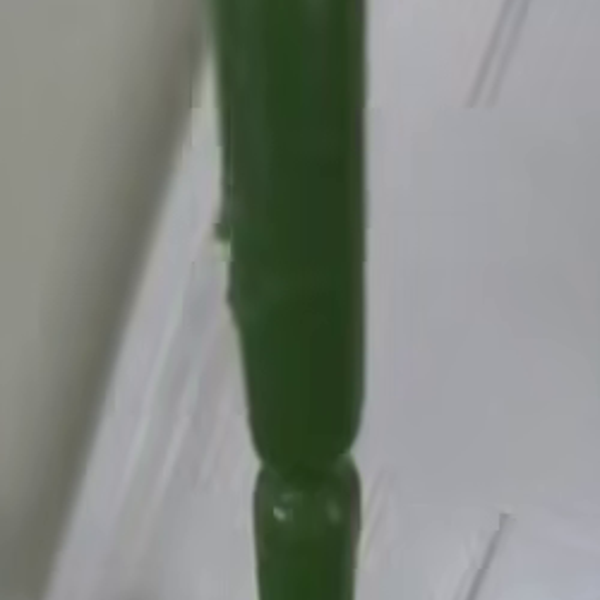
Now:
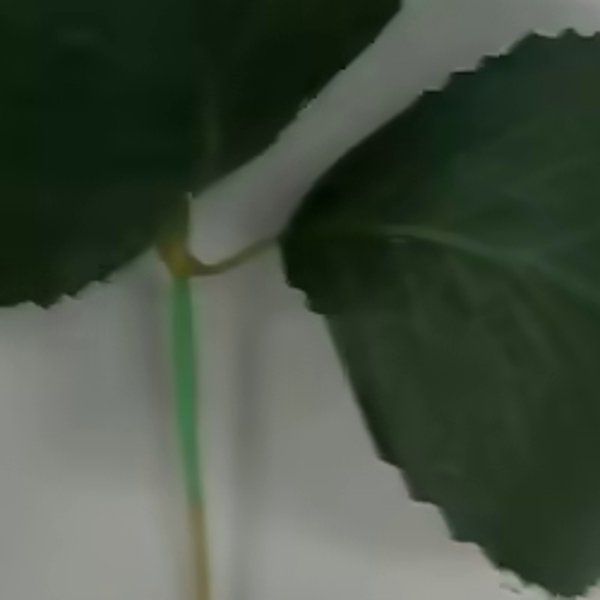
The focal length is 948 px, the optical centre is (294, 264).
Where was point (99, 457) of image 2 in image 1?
out of view
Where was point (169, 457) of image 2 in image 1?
out of view
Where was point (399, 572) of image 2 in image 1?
out of view
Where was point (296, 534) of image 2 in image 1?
out of view
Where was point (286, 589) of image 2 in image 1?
out of view
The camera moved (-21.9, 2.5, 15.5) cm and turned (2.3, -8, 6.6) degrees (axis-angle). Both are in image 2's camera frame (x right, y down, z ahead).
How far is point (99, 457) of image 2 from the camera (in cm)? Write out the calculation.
Match in image 1: out of view, so can't triangulate
Depth by eye ≈ 19.0 cm
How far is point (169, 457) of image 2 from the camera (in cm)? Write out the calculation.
Match in image 1: out of view, so can't triangulate
Depth by eye ≈ 18.7 cm
